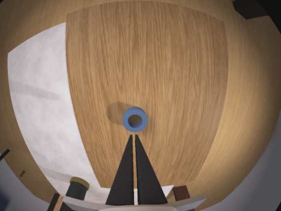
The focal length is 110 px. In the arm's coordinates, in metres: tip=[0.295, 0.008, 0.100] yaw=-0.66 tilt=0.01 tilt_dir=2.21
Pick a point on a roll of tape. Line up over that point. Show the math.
Roll of tape: pixel (136, 126)
Going straight down, the gripper lands at: (132, 116)
Offset right in the image ≈ 0.008 m
Offset up in the image ≈ -0.017 m
Image right, in the arm's axes = (cos(yaw), sin(yaw)) = (cos(-0.66), sin(-0.66)) = (0.790, -0.613)
Image up, in the arm's axes = (-sin(yaw), cos(yaw)) = (0.613, 0.790)
Move = offset right * image right + offset up * image up = 0.008 * (0.790, -0.613) + (-0.017) * (0.613, 0.790) = (-0.004, -0.018) m
Target = tip + move = (0.295, 0.008) + (-0.004, -0.018) = (0.291, -0.010) m
Distance to move = sqrt((-0.004)^2 + (-0.018)^2) = 0.018 m
Already lined up (within 0.02 m)? 0.018 < 0.02, so yes
